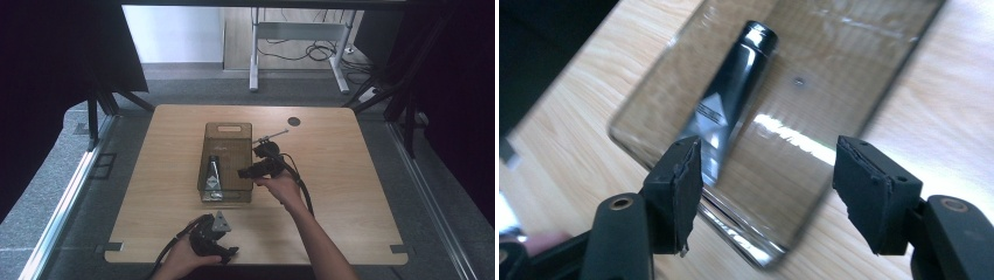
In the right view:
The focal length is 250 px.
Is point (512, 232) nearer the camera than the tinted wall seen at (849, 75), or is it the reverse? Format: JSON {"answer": "tinted wall seen at (849, 75)"}
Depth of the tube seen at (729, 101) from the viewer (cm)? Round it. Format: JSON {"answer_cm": 23}
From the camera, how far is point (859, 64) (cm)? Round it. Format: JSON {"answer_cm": 22}
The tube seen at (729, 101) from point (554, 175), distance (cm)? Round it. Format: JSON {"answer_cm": 24}
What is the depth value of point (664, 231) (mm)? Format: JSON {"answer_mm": 71}
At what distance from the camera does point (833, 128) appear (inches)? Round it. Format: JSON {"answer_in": 8}
